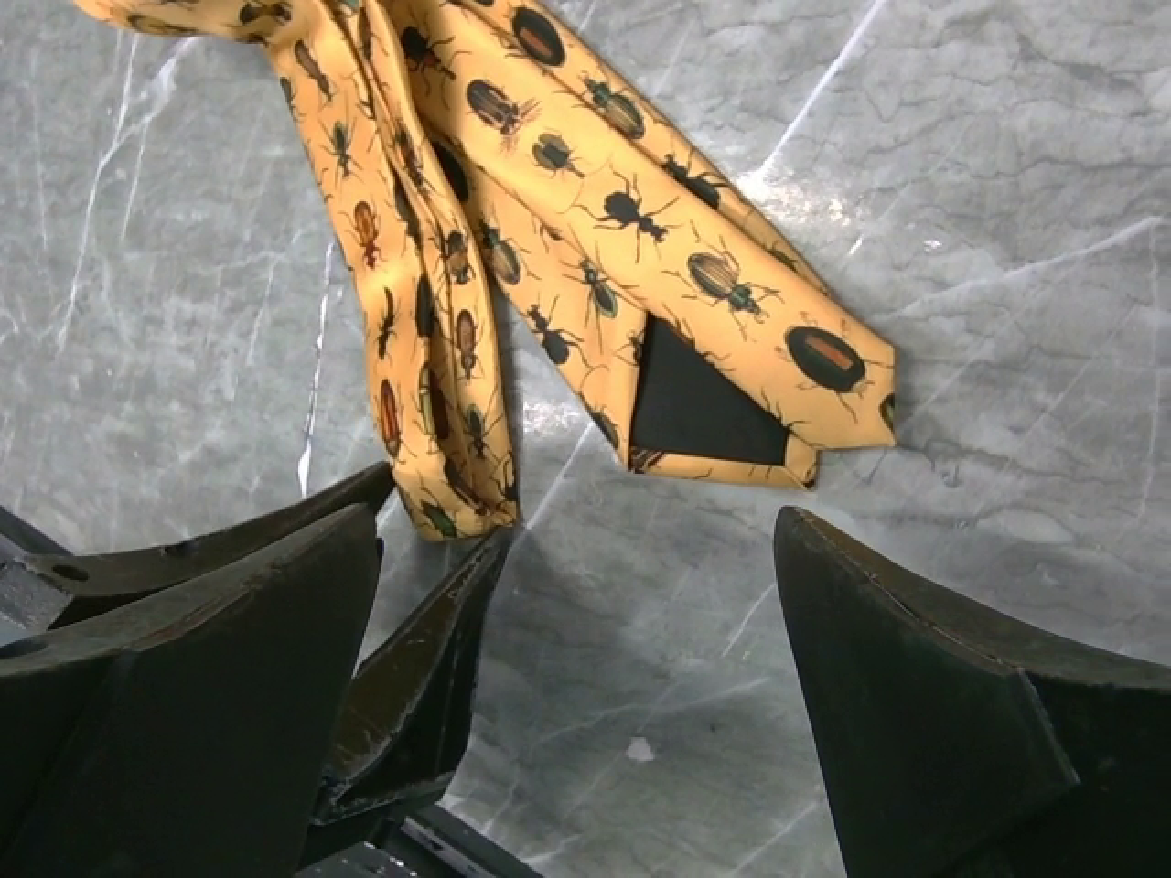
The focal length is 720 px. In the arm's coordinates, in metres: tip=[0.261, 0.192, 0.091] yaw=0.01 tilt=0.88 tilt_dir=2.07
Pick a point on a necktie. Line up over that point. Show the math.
Necktie: pixel (489, 163)
Going straight down, the gripper lands at: (706, 470)
Error right in the image ≈ -0.074 m
Error up in the image ≈ 0.095 m
Image right, in the arm's axes = (cos(yaw), sin(yaw)) = (cos(0.01), sin(0.01)) = (1.000, 0.010)
Image up, in the arm's axes = (-sin(yaw), cos(yaw)) = (-0.010, 1.000)
Move = error right * image right + error up * image up = -0.074 * (1.000, 0.010) + 0.095 * (-0.010, 1.000) = (-0.075, 0.094) m
New position = tip + move = (0.261, 0.192) + (-0.075, 0.094) = (0.186, 0.286) m
Distance to move = sqrt((-0.075)^2 + 0.094^2) = 0.120 m
Lined up to begin with (within 0.02 m)? 0.120 >= 0.02, so no
